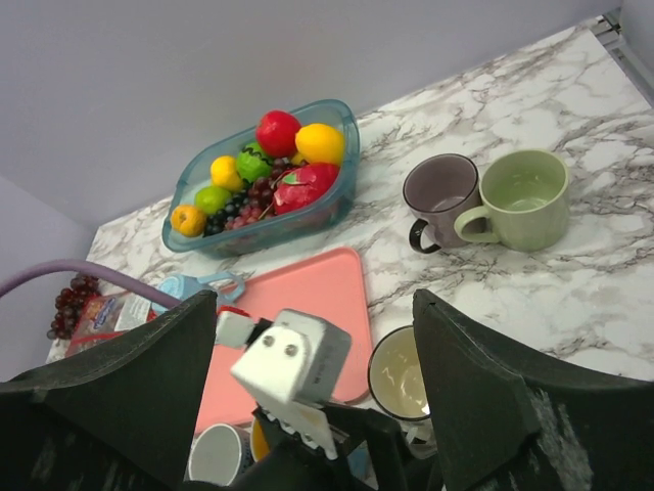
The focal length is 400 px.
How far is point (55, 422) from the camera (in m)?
0.062
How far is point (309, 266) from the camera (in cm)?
61.4
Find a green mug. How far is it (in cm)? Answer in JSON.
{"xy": [523, 188], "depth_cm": 46.9}
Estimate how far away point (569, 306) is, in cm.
41.9
